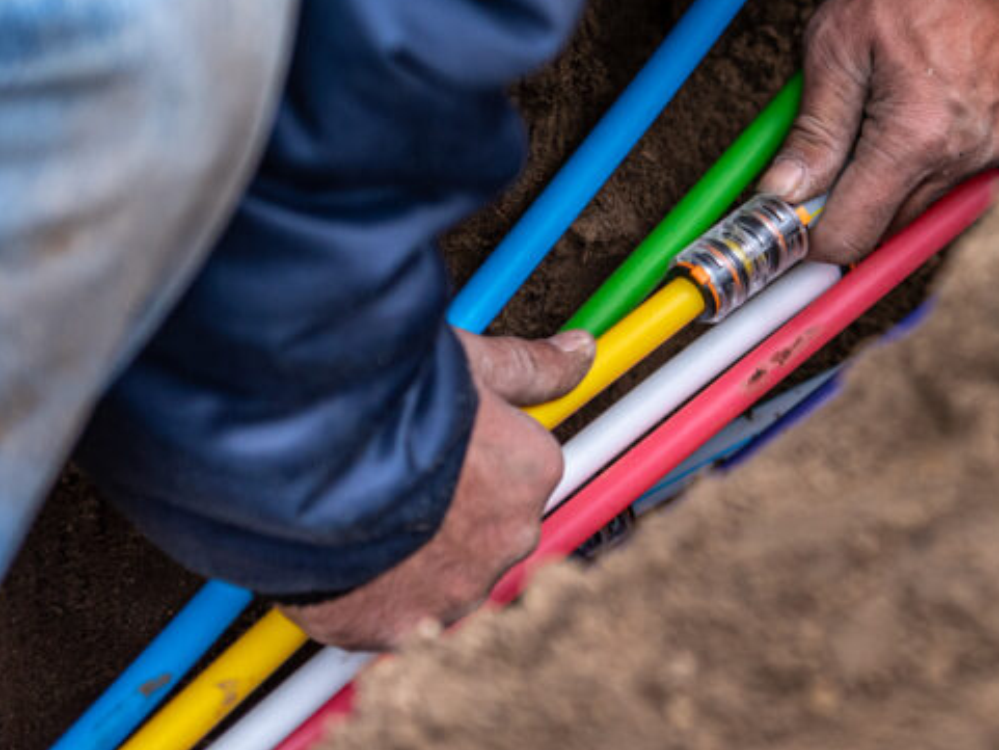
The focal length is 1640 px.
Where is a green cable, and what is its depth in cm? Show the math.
Location: (690, 215)
Edge pixels: (586, 329), (800, 77)
Span in the image = sqrt((800 - 586)**2 + (329 - 77)**2) = 331 px
Real span ~ 12.8 cm
Depth = focal length * real span / span in the image = 1640 * 12.8 / 331 = 63.4 cm
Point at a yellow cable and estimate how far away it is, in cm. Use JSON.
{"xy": [283, 634], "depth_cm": 56.1}
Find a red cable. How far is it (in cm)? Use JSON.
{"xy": [694, 426], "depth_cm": 58.3}
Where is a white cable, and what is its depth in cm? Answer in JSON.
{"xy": [578, 468], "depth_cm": 57.9}
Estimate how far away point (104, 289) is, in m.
0.41
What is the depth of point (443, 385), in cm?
49.6
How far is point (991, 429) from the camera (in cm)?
37.8
